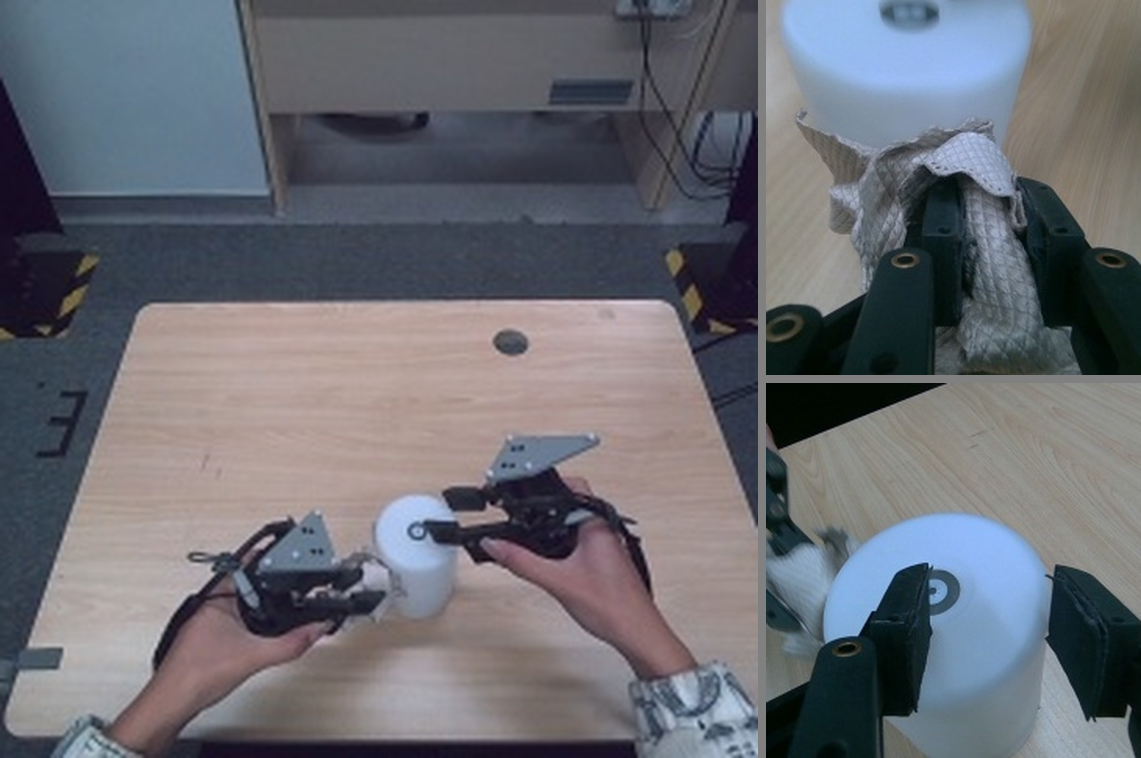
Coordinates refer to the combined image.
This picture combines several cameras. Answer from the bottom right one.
Relative to the camera, the white cylinder at 945,641 sits at a depth of 94mm.
The z-distance from the camera to pixel 1071,413 is 393mm.
Along the camera's viewing axis, pixel 827,568 is 154mm out.
The actual distance between pixel 1019,607 and the white cylinder at 945,641 is close to 23mm.
The camera sees pixel 982,463 at a depth of 362mm.
Looking through the camera, pixel 1019,607 is about 97mm away.
The picture puts pixel 1088,669 at a depth of 76mm.
